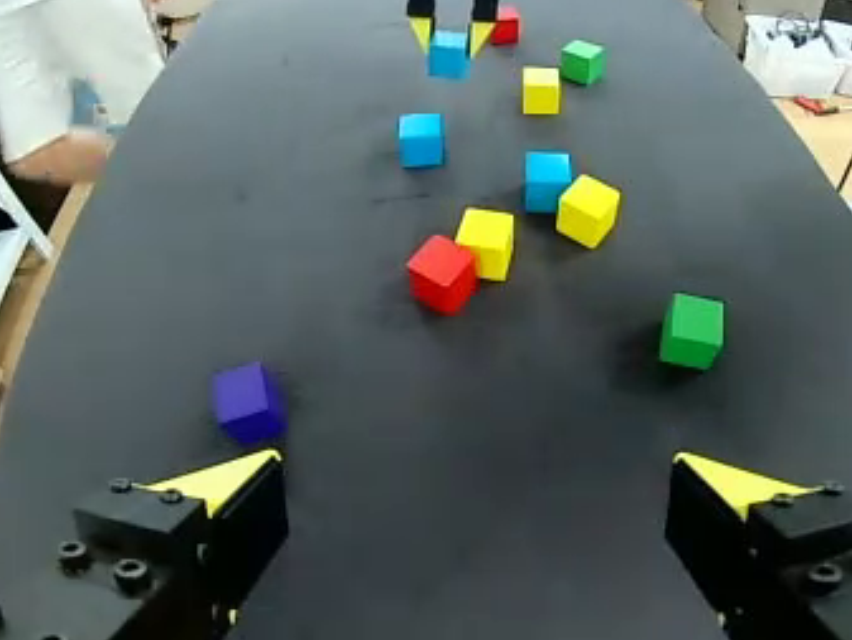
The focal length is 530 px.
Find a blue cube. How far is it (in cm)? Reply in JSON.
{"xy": [547, 168], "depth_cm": 35.6}
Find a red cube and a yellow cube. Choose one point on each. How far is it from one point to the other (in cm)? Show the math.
Red cube: at (441, 269), depth ≈ 30.6 cm
Yellow cube: at (587, 211), depth ≈ 32.9 cm
Gap in the image plane ≈ 9.7 cm
Depth gap = 32.9 − 30.6 = 2.3 cm
Distance = √(gap in the image plane² + depth gap²) = √(9.7² + 2.3²) = 10.0 cm
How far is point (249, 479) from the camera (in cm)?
9.1
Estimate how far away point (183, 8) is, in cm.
166.6
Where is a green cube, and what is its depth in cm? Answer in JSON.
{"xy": [693, 325], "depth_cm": 27.4}
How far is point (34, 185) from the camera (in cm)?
138.4
